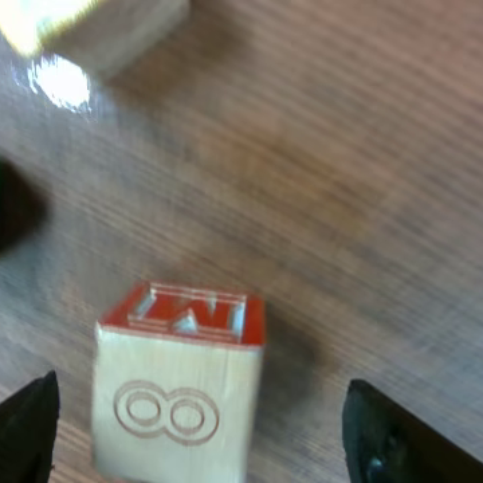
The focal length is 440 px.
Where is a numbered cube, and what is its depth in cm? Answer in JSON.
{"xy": [180, 336], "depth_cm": 7.6}
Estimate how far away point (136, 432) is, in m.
0.079
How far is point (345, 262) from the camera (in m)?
0.099
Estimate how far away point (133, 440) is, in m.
0.079
